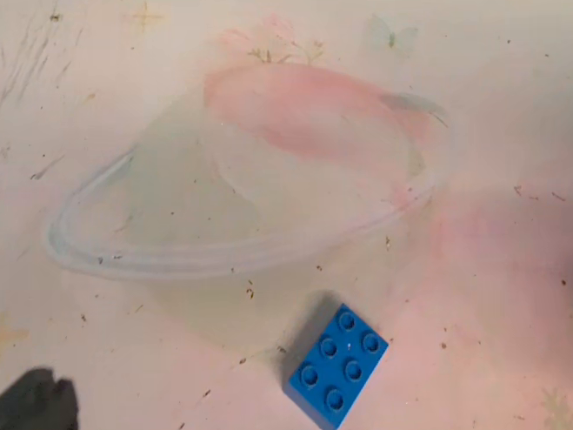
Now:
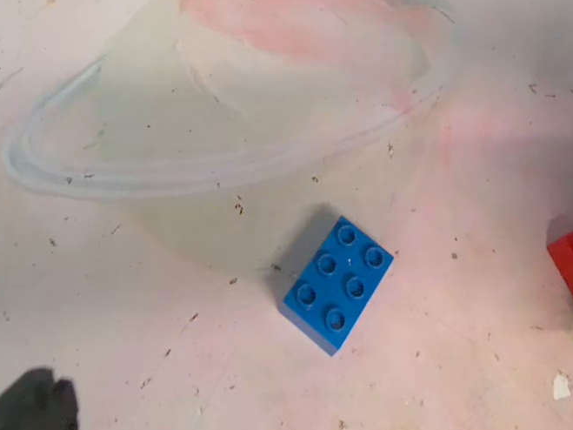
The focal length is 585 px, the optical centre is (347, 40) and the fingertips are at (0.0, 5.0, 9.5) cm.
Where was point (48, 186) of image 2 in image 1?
[81, 265]
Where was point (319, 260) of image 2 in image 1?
[322, 344]
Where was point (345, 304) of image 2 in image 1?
[344, 386]
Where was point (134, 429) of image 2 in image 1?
out of view
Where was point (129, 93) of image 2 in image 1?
[157, 182]
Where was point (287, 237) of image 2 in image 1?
[292, 321]
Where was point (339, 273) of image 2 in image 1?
[339, 357]
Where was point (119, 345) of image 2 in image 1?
[139, 416]
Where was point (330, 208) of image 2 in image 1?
[333, 295]
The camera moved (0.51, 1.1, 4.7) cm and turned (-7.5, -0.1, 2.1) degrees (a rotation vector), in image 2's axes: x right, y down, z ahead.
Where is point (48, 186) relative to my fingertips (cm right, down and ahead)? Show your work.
In image 1: (81, 265)
Lens distortion: small
With the camera's turn undone = (81, 265) rotated by (7.5, 0.1, -2.1) degrees = (100, 190)
Disparity in x = 100 - 48 = 52 px
Pixels from centre = 100 - 347 = -247 px
Depth = (focal length · move right - pixels from centre · move ahead) / disparity = (585 · 0.51 - (-247) · 4.7) / 52 = (298.35 - (-1160.9)) / 52 = 1459.25 / 52 = 28.1 cm
Right of the camera ≈ -14.3 cm
Down from the camera ≈ 6.5 cm
From the fingertips = (right, down, depth) - fingertips = (-14.3, 6.5, 28.1) - (0.0, 5.0, 9.5) = (-14.3, 1.5, 18.6) cm
Between the fingers? no
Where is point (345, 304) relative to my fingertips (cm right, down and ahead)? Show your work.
In image 1: (344, 386)
Lens distortion: small, but non-square pixels can throw off triangulation
Depth ≈ 26.4 cm
Right of the camera ≈ -0.1 cm
Down from the camera ≈ 11.1 cm
From the fingertips = (right, down, depth) - fingertips = (-0.1, 11.1, 26.4) - (0.0, 5.0, 9.5) = (-0.1, 6.1, 16.9) cm
Between the fingers? no
